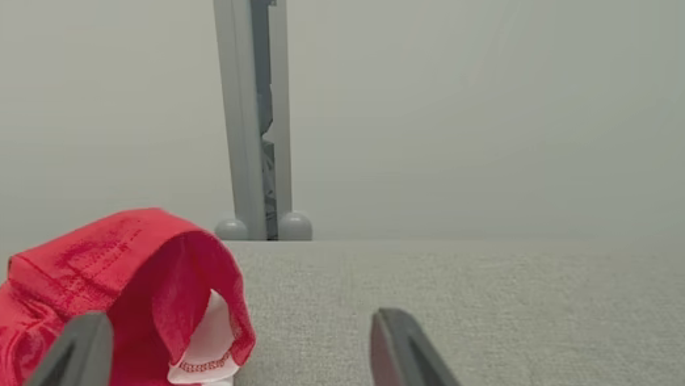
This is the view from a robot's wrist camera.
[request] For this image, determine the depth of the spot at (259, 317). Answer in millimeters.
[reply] It's about 350 mm away.
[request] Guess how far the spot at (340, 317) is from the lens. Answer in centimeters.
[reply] 35.3 cm from the camera.
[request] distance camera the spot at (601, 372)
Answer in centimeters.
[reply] 31.9 cm, roughly.
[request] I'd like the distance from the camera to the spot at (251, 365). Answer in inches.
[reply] About 12.1 in.
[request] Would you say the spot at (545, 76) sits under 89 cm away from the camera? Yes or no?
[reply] Yes.
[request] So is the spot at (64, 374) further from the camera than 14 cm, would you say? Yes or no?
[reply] No.
